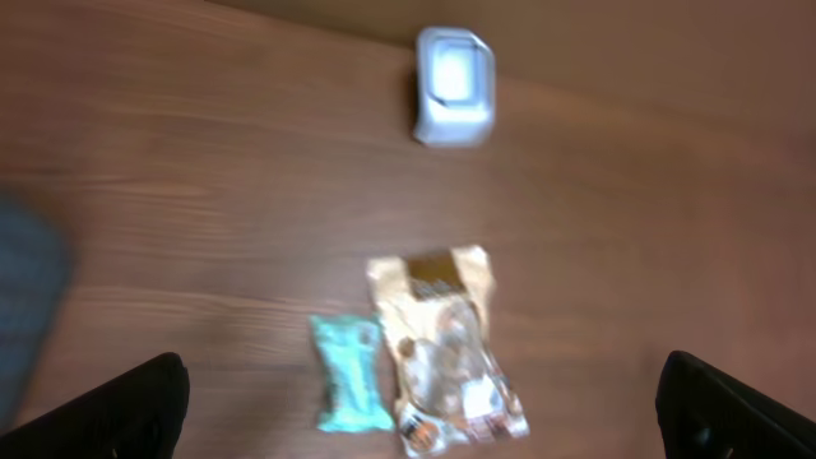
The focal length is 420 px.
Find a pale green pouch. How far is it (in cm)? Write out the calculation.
Position in the image: (347, 333)
Opposite edges: (348, 315), (356, 431)
Size in pixels = sqrt((356 - 348)^2 + (431 - 315)^2) = 116 px
Actual size: about 12.2 cm
Distance from the camera = focal length * actual size / size in pixels = 420 * 12.2 / 116 = 44.2 cm
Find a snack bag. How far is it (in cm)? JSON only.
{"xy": [431, 288], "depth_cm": 51.7}
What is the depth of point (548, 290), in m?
0.58
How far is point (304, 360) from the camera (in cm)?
46.4
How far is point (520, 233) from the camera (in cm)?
58.6
